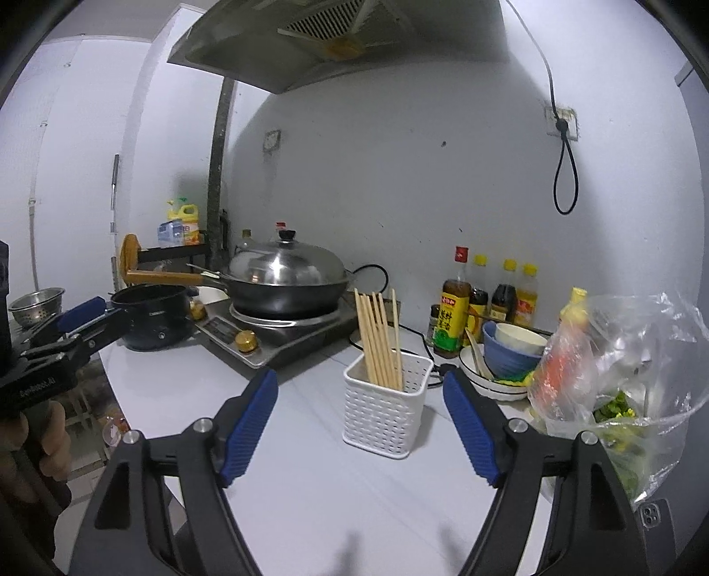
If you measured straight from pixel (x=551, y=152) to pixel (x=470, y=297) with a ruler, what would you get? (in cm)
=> 44.4
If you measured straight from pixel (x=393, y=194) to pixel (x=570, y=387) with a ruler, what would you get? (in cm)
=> 66.6
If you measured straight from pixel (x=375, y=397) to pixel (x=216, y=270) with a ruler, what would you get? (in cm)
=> 109.0
